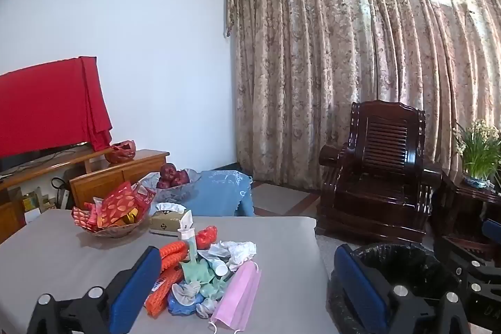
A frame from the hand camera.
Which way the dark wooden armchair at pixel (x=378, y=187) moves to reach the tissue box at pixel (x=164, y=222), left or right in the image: left.
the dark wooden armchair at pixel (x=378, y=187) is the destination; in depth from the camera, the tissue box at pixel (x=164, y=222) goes farther
